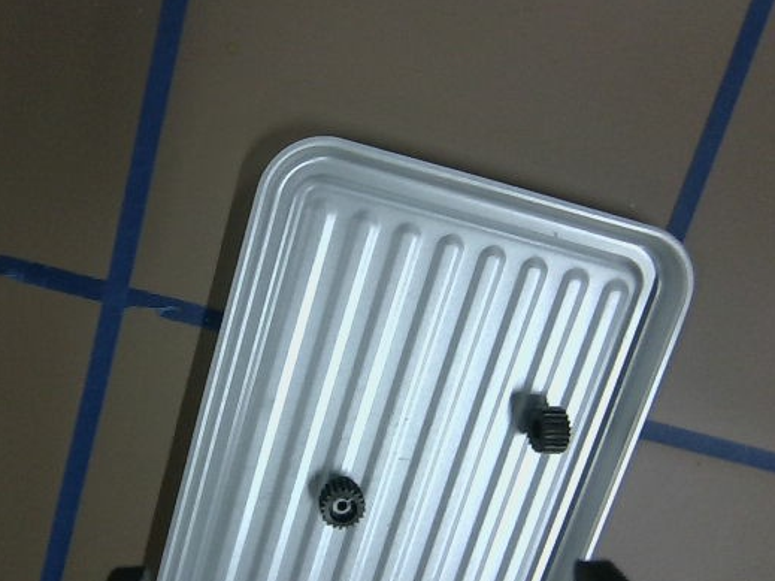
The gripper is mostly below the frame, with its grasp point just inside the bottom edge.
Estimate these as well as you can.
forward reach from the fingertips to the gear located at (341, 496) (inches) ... 6
